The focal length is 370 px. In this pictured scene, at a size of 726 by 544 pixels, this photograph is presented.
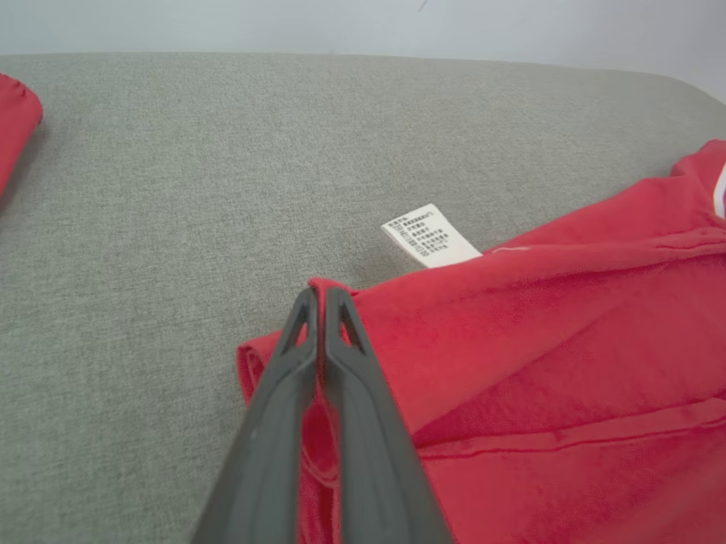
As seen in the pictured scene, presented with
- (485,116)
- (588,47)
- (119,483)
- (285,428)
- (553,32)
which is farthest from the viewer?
(588,47)

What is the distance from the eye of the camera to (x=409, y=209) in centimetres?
20.3

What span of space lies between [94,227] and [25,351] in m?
0.06

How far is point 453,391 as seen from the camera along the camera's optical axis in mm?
134

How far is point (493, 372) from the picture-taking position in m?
0.14

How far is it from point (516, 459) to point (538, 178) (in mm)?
178

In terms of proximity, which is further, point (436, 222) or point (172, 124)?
point (172, 124)

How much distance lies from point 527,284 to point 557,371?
0.131 feet

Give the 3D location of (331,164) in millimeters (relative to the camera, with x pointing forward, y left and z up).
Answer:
(210, 18, 62)

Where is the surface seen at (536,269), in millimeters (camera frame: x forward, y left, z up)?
(164, -72, 1)

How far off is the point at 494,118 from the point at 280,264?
0.22 meters

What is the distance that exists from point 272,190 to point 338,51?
15.82 inches

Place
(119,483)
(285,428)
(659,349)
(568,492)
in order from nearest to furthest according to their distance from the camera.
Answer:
(285,428)
(119,483)
(568,492)
(659,349)

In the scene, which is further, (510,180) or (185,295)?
(510,180)

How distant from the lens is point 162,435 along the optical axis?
0.12m

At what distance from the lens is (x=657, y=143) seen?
13.43 inches

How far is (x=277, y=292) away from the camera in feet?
0.51

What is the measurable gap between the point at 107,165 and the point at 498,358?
20.3 cm

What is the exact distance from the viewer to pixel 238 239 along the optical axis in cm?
16.5

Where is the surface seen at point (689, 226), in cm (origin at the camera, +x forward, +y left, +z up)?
(24.3, -19.9, 2.8)

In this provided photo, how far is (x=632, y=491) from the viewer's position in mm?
149

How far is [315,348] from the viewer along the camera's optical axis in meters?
0.08

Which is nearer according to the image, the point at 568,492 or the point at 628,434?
the point at 568,492
